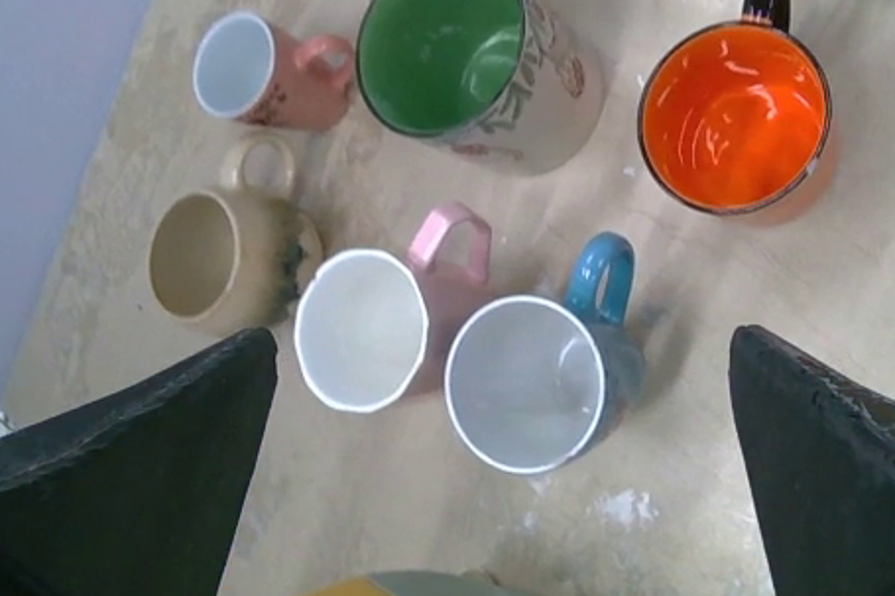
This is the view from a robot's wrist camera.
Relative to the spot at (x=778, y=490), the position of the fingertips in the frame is higher.
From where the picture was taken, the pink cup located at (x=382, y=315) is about 44.5 cm away.
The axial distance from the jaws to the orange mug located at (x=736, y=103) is 24.8 cm.
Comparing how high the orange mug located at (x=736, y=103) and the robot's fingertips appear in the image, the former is higher.
